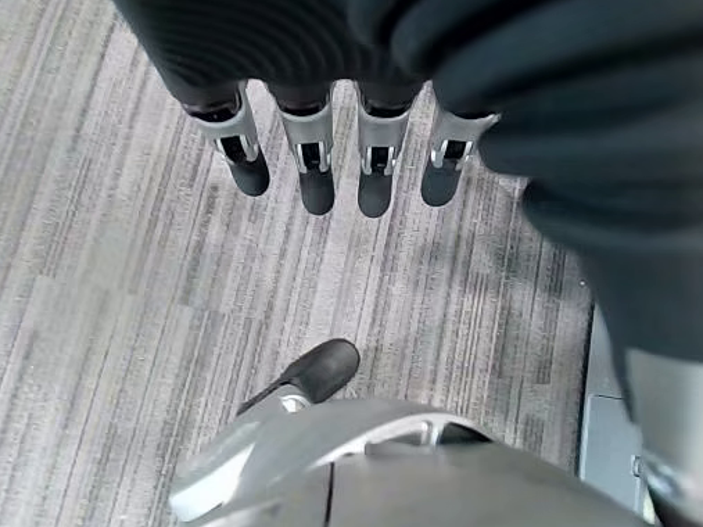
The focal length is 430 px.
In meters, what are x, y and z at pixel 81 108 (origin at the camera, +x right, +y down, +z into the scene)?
(-0.357, -0.205, 0.580)

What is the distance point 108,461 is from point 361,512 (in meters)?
0.543

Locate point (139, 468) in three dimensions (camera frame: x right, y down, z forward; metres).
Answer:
(-0.252, 0.244, 0.515)

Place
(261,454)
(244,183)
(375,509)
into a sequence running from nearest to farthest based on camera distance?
1. (375,509)
2. (244,183)
3. (261,454)

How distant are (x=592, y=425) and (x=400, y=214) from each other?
35.3 cm

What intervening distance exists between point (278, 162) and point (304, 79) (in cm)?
51.9

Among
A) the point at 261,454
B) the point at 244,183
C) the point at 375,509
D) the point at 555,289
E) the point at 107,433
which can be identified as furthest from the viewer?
the point at 555,289

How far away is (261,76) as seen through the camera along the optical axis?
0.290 ft

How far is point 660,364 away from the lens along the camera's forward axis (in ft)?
0.198

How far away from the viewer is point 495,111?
0.062m

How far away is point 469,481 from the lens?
0.097 metres

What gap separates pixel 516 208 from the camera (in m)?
0.606

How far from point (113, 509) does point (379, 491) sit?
1.803 feet

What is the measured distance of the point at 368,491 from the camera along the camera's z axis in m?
0.100

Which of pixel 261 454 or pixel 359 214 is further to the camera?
pixel 359 214

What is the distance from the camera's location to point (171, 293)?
0.552m

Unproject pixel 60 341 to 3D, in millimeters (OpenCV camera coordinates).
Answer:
(-354, 96, 530)

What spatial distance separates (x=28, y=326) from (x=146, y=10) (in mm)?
595

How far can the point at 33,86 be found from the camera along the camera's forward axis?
1.900ft

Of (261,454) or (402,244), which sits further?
(402,244)

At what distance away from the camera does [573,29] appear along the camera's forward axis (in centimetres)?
4.5

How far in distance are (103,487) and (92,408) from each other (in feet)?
0.302
